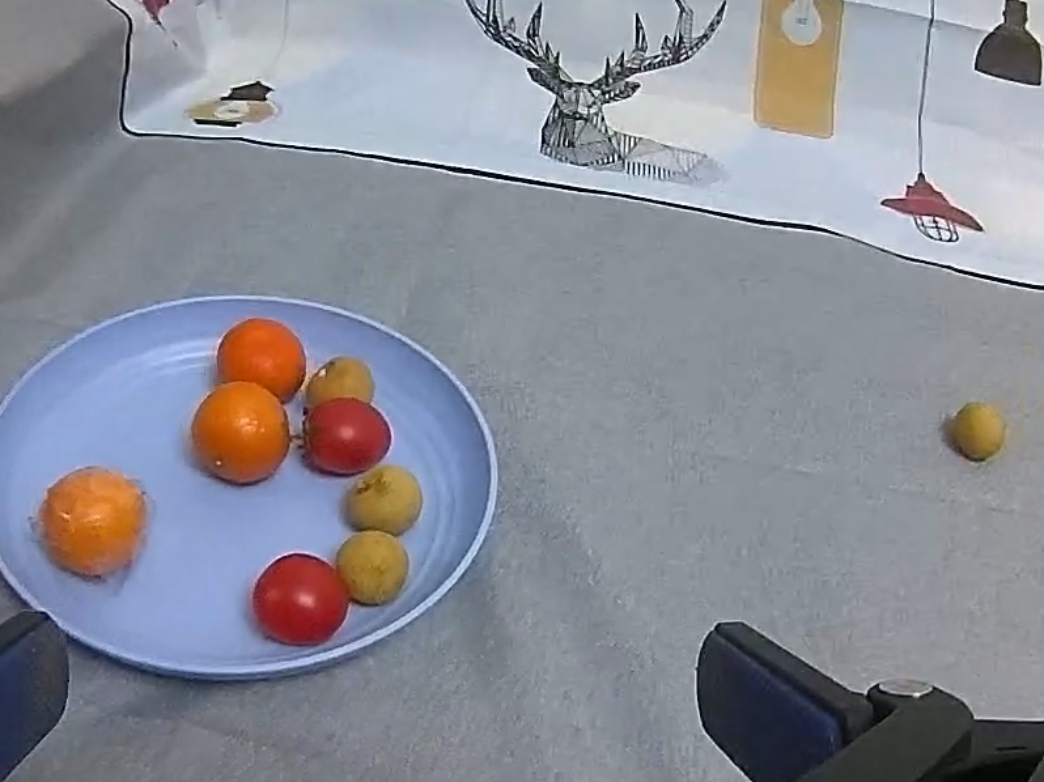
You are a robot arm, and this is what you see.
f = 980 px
* **the orange fruit at pixel <237, 426> to the blue plate at pixel <114, 398> dist:** 0.073 metres
* **the orange fruit at pixel <237, 426> aperture needed:** 0.038 metres
